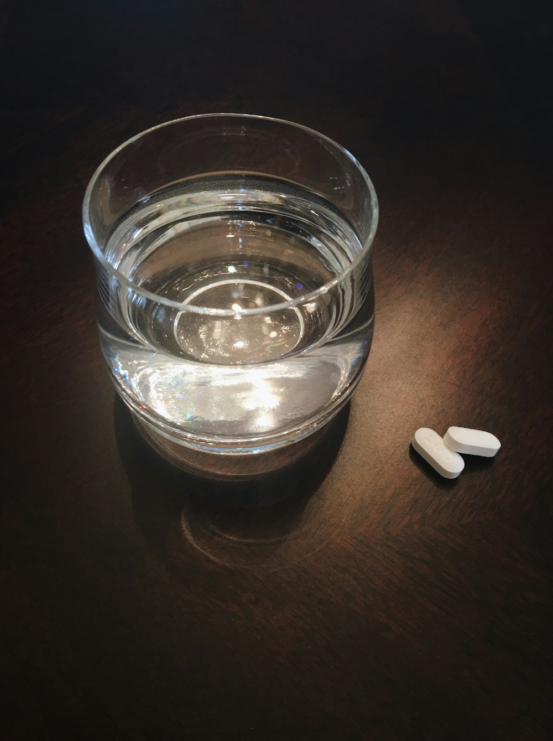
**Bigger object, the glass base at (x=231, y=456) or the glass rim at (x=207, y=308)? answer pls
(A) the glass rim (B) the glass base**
(A) the glass rim

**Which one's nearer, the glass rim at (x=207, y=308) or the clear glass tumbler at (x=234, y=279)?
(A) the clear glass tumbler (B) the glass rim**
(B) the glass rim

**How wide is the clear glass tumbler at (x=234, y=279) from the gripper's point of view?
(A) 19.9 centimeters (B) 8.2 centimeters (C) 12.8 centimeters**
(B) 8.2 centimeters

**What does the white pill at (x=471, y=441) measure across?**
0.7 centimeters

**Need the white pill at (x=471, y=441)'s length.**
1.7 centimeters

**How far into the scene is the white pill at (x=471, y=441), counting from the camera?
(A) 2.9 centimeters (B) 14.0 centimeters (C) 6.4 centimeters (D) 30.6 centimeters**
(D) 30.6 centimeters

